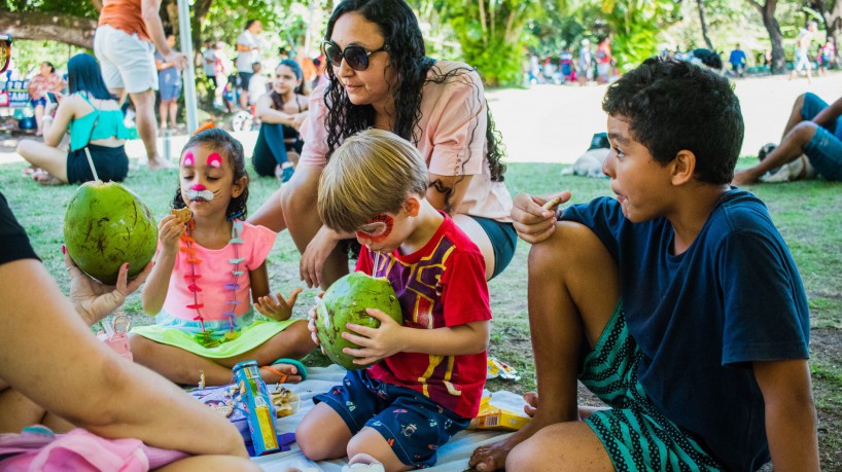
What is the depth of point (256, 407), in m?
2.722
